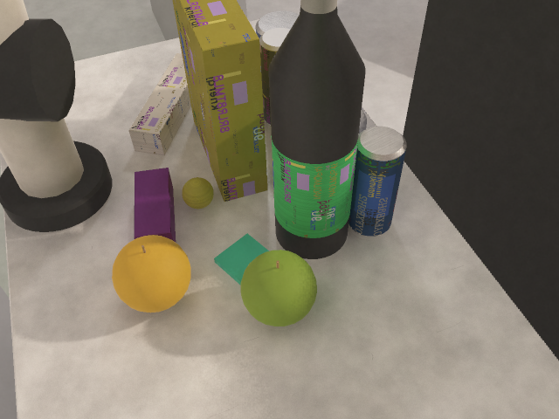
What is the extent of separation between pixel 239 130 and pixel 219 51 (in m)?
0.107

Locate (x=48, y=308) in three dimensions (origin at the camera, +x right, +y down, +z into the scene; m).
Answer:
(-0.258, 0.111, 0.616)

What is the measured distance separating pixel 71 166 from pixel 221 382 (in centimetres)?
32.3

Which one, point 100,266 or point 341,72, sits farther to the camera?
point 100,266

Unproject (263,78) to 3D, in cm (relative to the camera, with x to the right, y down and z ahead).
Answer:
(-2.2, -17.9, 75.6)

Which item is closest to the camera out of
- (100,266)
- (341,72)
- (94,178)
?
(341,72)

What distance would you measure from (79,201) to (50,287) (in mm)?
110

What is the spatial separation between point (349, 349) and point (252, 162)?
251 millimetres

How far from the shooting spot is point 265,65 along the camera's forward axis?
2.410 ft

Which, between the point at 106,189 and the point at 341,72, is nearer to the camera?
the point at 341,72

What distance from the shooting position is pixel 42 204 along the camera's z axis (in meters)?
0.672

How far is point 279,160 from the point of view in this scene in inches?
21.92

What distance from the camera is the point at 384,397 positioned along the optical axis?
542 millimetres

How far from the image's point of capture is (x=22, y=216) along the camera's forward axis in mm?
666

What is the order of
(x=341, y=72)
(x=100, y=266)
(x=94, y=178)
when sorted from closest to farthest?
(x=341, y=72) → (x=100, y=266) → (x=94, y=178)

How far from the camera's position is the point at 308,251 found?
2.108 feet

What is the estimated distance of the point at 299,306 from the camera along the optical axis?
1.813ft

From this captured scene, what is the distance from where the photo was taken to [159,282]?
56.0 centimetres

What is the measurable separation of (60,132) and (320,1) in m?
0.357

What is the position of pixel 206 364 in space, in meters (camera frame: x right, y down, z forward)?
(-0.075, 0.159, 0.568)

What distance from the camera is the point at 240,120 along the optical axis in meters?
0.627

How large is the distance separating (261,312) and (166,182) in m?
0.226
